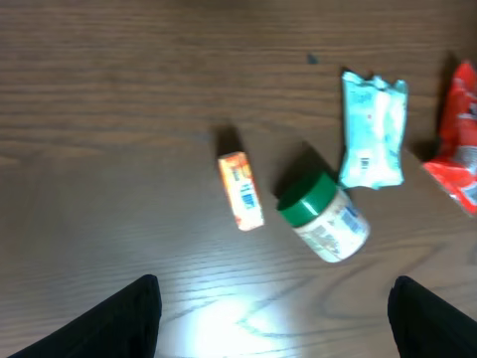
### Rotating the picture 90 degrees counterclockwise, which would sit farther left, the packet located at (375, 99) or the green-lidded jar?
The packet.

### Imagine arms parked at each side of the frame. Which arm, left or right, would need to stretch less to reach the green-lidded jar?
Right.

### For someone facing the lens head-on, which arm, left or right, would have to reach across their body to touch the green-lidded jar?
Right.

